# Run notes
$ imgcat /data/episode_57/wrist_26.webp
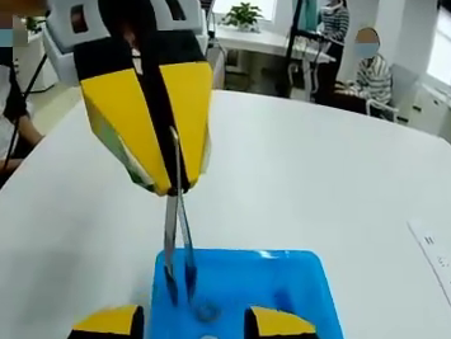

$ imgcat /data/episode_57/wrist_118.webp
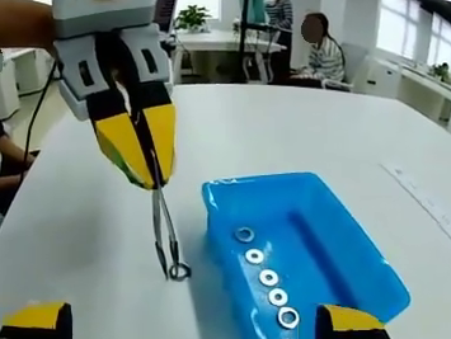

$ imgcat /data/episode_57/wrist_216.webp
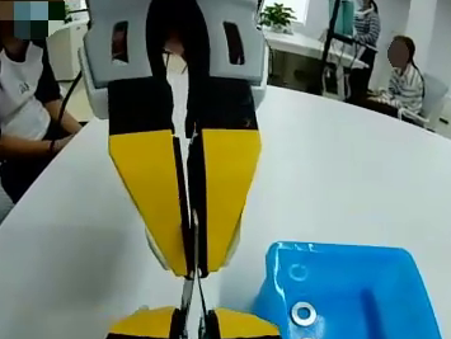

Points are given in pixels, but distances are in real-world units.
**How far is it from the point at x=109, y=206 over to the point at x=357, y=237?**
25.2 centimeters

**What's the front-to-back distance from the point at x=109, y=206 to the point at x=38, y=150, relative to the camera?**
33.4 centimeters

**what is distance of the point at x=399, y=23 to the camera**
305.4 centimeters

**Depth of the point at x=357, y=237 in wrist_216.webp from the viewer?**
25.1 centimeters

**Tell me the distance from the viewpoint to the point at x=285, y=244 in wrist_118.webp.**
25.4 centimeters

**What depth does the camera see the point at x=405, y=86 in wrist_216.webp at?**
164.0 centimeters

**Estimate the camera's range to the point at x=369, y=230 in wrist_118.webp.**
28.2 centimeters

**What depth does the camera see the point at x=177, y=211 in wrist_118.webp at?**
28.5 centimeters

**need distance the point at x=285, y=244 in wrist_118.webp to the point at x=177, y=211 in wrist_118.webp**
12.0 centimeters

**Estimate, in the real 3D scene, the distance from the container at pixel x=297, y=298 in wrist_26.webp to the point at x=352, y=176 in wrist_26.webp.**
27.6 centimeters

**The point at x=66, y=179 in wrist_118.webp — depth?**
31.3 centimeters

